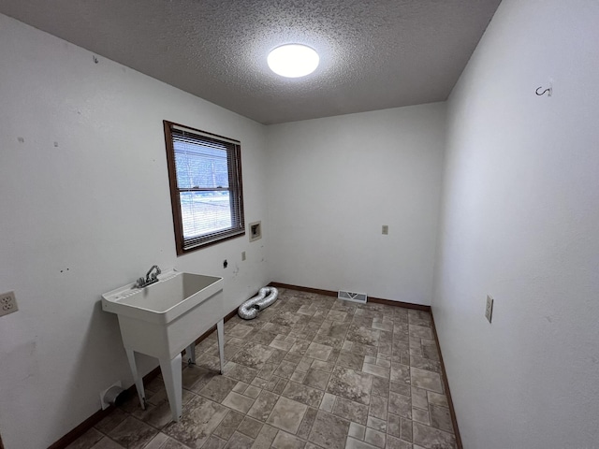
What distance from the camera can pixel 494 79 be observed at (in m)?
1.19

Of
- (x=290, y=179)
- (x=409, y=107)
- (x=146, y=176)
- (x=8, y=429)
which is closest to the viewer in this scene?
(x=8, y=429)

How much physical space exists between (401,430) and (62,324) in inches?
87.5

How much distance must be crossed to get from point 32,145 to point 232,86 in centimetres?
141

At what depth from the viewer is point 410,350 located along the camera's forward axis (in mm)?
2264

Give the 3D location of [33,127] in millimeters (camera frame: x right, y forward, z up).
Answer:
(-1470, 1293, 535)

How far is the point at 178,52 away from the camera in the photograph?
5.08 feet

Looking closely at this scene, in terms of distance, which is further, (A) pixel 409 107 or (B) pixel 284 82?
(A) pixel 409 107

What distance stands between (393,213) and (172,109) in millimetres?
2593

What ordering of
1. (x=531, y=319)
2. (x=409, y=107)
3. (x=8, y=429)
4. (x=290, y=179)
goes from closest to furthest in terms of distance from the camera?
(x=531, y=319) → (x=8, y=429) → (x=409, y=107) → (x=290, y=179)

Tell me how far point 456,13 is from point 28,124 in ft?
7.75

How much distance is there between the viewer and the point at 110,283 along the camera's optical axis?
167cm

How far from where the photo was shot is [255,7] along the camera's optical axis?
3.82ft

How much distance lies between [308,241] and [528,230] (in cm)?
269

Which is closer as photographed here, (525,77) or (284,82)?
(525,77)

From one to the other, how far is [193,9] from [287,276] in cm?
314

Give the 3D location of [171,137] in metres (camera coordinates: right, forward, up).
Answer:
(-1.12, 2.06, 0.76)

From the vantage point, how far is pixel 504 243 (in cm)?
101

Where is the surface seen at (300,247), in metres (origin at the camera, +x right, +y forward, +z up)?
(0.02, 3.48, -0.34)

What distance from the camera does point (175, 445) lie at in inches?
56.9

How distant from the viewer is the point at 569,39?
64cm

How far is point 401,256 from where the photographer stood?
296 centimetres
